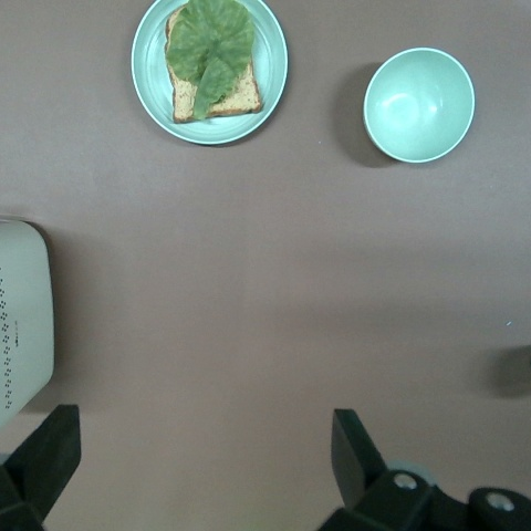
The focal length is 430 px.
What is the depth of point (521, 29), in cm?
55.5
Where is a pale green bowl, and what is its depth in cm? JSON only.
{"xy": [420, 100], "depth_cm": 55.7}
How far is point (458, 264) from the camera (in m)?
0.60
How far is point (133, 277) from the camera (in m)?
0.61
